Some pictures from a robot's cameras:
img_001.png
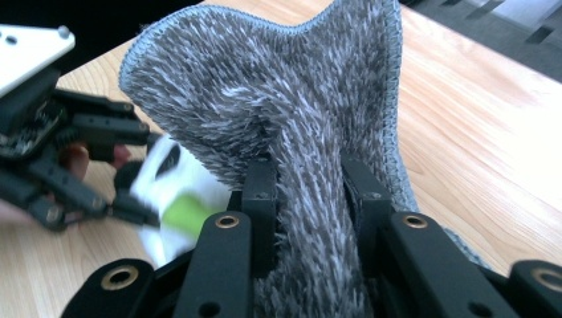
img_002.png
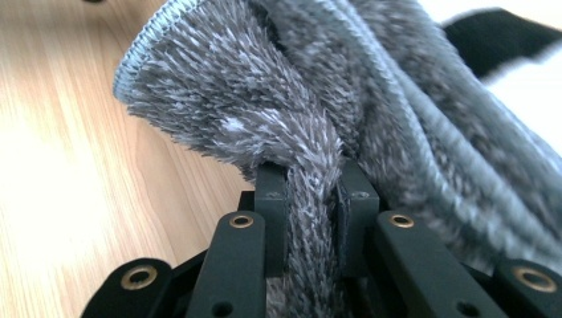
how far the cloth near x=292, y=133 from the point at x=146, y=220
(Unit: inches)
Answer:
approx. 5.3 in
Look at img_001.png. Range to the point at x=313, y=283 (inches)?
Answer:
approx. 2.7 in
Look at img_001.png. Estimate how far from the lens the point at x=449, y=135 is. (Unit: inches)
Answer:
approx. 11.0 in
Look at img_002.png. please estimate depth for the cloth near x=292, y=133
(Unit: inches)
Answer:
approx. 3.4 in
